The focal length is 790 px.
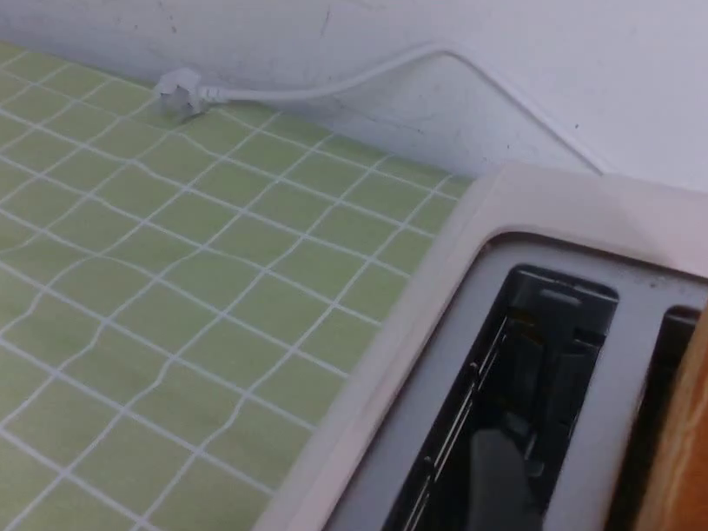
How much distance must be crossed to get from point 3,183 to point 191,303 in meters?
0.202

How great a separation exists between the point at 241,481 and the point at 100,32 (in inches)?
18.08

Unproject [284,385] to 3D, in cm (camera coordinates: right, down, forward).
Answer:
(-3.6, 6.3, 40.8)

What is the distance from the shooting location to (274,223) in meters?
0.511

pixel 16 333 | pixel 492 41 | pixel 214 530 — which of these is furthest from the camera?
pixel 492 41

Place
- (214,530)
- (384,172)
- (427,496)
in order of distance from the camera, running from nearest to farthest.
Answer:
(427,496) < (214,530) < (384,172)

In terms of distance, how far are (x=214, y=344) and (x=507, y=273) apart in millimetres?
246

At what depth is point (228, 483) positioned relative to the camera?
366mm

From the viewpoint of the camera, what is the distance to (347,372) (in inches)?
16.22

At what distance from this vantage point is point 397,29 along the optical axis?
20.54 inches

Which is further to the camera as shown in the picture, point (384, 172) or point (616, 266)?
point (384, 172)

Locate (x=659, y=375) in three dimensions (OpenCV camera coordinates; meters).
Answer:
(0.077, 0.028, 0.200)

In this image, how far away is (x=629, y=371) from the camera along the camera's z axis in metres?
0.195

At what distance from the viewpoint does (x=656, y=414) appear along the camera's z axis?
19.1cm

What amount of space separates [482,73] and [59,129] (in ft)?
1.075

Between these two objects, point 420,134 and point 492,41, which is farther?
point 420,134

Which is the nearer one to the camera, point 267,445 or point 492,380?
point 492,380

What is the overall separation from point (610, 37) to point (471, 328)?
1.004 feet

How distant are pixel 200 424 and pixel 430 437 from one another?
23.3 centimetres

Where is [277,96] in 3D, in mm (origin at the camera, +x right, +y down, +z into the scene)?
(-58, -129, 606)

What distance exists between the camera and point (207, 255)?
49.2cm

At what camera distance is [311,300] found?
0.456m

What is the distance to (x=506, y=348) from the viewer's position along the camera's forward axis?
21.8 centimetres
